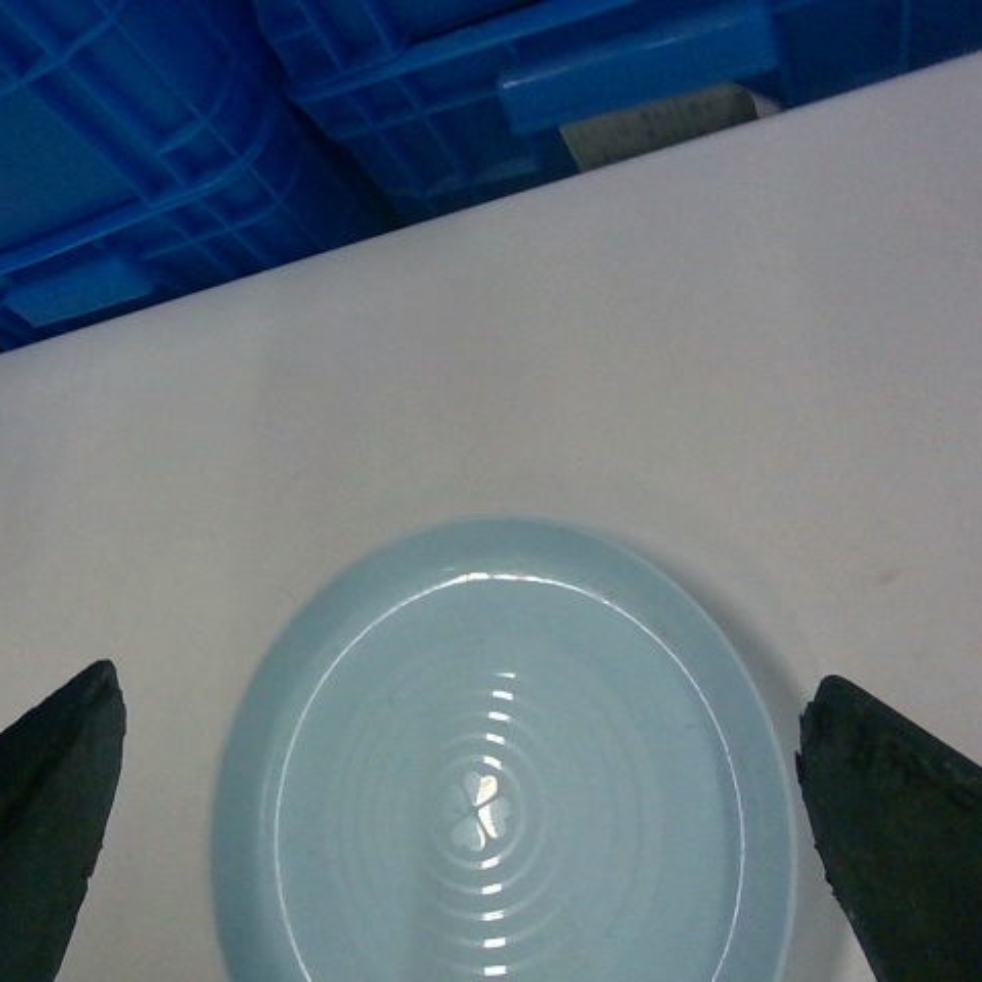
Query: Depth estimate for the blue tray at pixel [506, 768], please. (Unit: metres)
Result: 0.255
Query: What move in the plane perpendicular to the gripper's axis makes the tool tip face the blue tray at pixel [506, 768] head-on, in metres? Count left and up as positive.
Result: -0.027, -0.127
